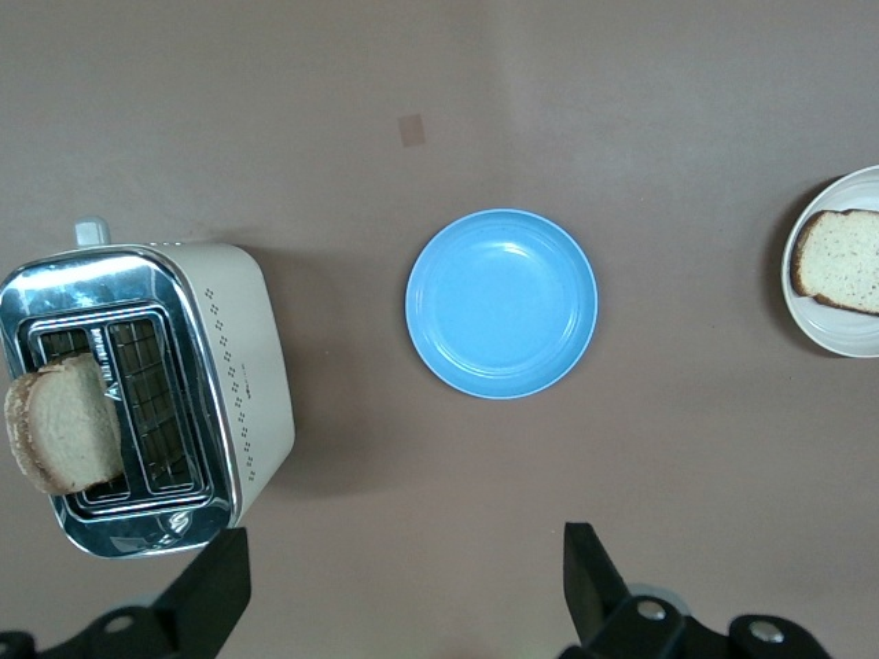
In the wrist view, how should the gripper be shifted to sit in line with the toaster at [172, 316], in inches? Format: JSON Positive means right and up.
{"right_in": -7.6, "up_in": 2.2}
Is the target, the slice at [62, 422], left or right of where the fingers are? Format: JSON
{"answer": "left"}
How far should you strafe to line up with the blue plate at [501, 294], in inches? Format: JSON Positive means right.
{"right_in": 2.8}
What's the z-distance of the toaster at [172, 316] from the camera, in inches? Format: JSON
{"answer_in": 15.5}
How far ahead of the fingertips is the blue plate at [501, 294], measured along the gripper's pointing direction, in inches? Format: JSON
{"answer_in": 16.1}
